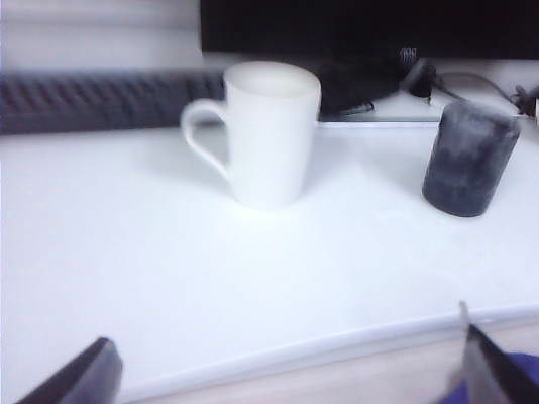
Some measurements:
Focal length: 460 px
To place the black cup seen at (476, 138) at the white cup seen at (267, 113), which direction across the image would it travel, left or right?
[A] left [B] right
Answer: A
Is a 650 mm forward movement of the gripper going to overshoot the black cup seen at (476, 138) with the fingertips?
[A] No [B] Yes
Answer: B
